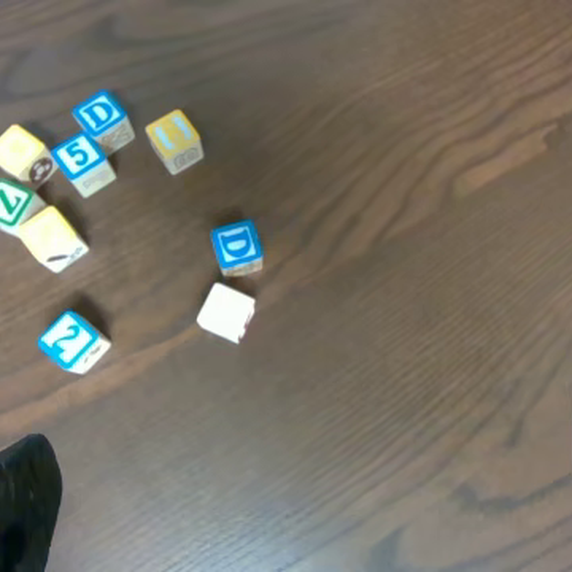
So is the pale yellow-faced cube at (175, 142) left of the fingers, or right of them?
left

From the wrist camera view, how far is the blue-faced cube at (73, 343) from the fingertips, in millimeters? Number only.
293

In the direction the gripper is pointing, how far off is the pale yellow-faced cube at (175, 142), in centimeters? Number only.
32.7

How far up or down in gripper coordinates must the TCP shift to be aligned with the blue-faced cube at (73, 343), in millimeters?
108 down

